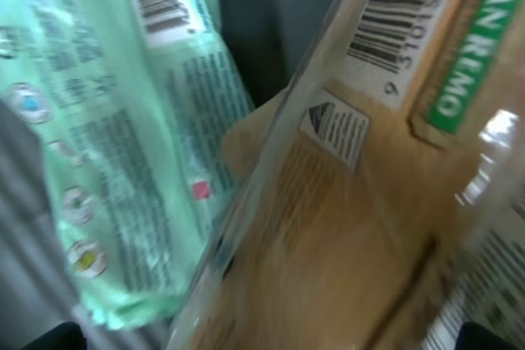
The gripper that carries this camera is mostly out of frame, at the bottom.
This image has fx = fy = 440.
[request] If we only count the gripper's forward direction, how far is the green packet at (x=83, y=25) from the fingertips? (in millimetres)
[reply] Looks like 59 millimetres.
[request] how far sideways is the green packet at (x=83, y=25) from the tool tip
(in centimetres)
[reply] 4.9 centimetres left, roughly.
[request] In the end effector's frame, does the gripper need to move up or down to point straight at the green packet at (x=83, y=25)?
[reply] The gripper should go up.
